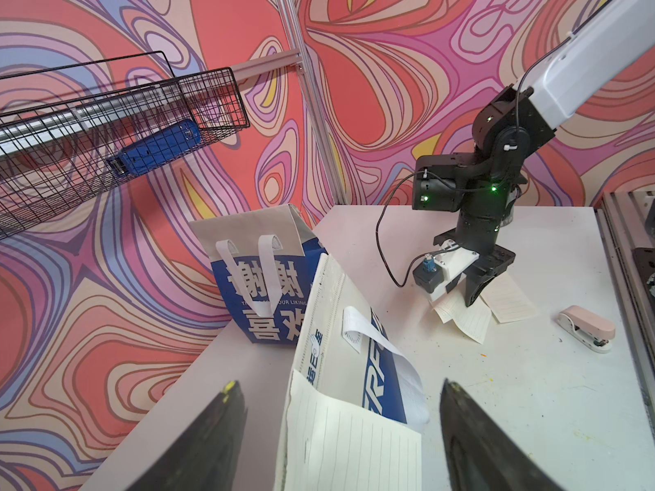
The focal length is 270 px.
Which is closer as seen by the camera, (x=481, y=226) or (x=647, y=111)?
(x=481, y=226)

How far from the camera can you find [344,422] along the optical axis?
194mm

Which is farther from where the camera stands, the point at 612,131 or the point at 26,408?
the point at 612,131

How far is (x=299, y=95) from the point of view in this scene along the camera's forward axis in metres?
0.833

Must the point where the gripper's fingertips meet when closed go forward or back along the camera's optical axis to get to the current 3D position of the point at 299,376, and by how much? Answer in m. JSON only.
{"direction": "forward", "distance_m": 0.088}

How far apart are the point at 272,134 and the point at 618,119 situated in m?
0.787

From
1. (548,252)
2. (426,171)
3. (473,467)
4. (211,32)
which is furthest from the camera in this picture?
(211,32)

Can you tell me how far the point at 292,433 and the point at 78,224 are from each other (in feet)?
1.640

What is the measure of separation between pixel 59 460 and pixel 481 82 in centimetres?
103.4

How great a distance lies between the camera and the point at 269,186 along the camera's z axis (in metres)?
0.771

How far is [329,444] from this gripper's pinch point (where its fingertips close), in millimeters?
108

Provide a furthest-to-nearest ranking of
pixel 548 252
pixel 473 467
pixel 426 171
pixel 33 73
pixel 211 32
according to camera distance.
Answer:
pixel 211 32, pixel 548 252, pixel 33 73, pixel 426 171, pixel 473 467

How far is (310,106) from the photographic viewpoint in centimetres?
85.4

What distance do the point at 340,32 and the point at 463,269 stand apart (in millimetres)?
667

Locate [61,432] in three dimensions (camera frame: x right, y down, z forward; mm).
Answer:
(-413, 273, 451)

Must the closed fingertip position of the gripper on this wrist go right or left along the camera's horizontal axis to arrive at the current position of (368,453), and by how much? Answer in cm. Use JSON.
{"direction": "right", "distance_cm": 2.5}

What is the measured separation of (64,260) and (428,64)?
0.811 metres

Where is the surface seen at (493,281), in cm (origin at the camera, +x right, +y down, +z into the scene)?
(32.3, 6.4, 51.9)

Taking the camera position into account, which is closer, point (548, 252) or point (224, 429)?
point (224, 429)

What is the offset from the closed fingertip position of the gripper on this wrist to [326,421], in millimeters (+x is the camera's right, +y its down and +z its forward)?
(-5, 61, 90)

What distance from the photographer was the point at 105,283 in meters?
0.492

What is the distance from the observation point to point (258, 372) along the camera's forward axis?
1.729 feet

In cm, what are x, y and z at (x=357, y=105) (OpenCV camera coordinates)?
(8.9, -38.7, 80.2)

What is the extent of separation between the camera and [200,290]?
63.0 cm

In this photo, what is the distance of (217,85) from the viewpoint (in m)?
0.614

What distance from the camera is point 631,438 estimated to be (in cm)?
29.8

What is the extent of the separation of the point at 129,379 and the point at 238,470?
274 millimetres
